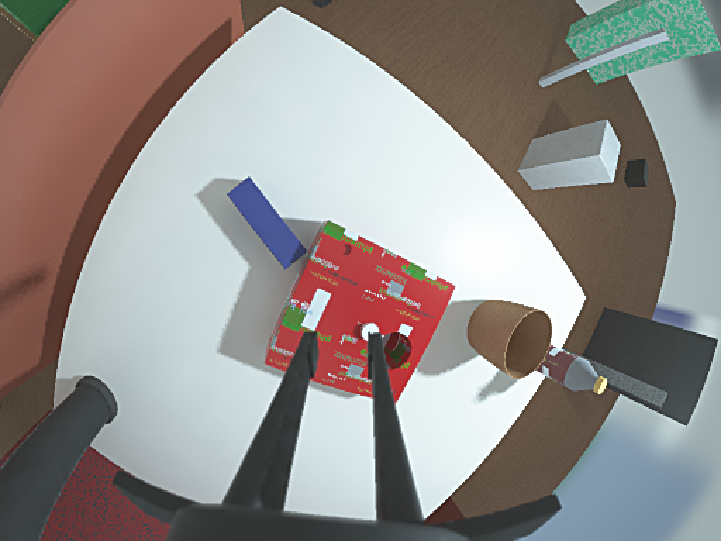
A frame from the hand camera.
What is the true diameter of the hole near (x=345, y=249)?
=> 13 mm
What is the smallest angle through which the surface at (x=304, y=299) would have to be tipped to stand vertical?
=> 90°
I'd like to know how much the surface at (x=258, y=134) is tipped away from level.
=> 0°
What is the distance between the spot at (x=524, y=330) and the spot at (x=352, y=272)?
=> 334 mm
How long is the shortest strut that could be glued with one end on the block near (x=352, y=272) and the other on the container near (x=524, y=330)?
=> 86 mm
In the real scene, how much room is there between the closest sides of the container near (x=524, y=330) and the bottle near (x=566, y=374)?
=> 96 mm
